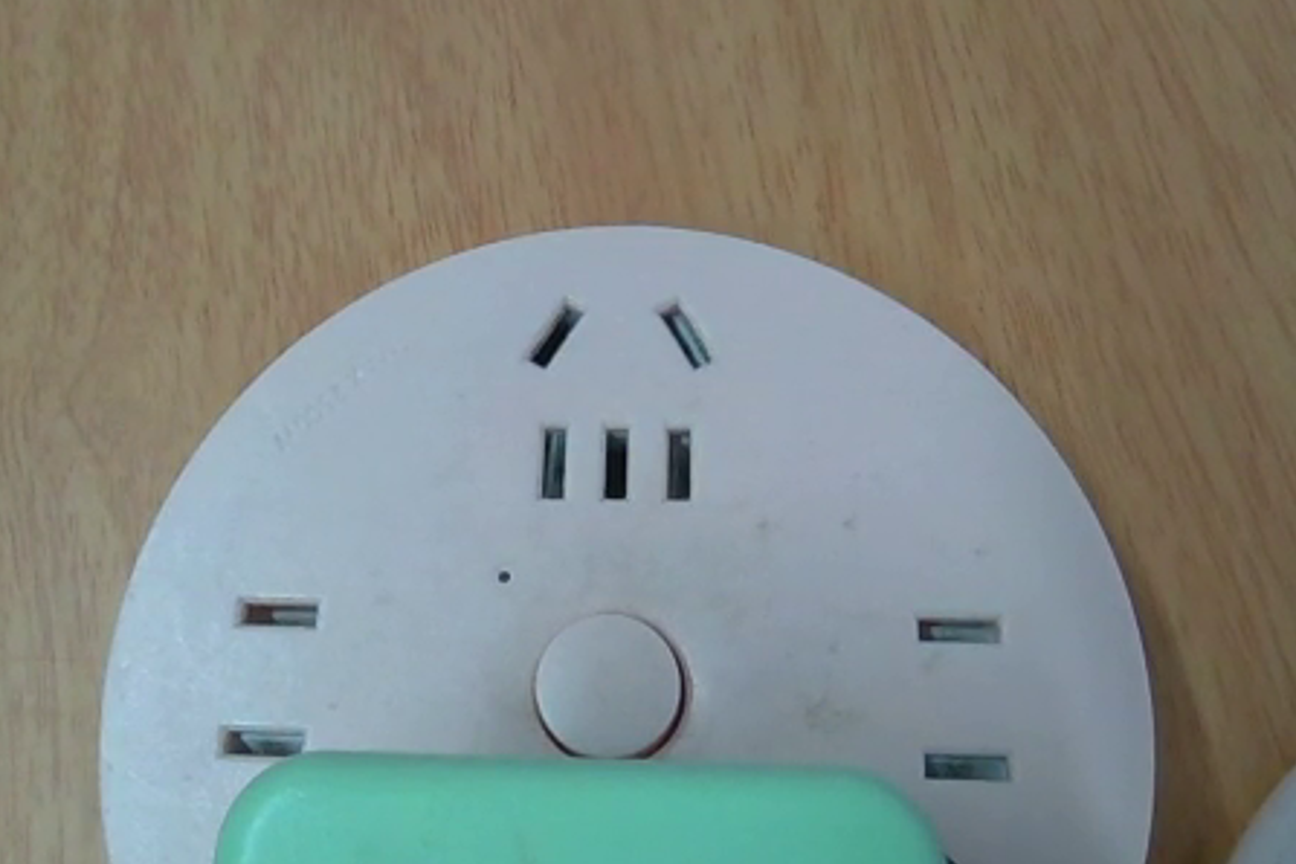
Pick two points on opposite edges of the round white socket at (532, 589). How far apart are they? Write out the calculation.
Actual span: about 9.8 cm
Edge pixels: (133, 571), (1132, 616)
Apparent span = sqrt((1132 - 133)^2 + (616 - 571)^2) = 1000 px
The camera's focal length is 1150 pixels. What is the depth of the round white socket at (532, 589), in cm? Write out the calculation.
Distance = focal length * actual span / apparent span = 1150 * 9.8 / 1000 = 11.3 cm
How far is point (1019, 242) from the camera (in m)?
0.151
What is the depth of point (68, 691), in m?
0.142
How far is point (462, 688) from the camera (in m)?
0.110
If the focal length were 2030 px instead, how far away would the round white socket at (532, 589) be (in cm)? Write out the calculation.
Distance = focal length * actual span / apparent span = 2030 * 9.8 / 1000 = 19.9 cm
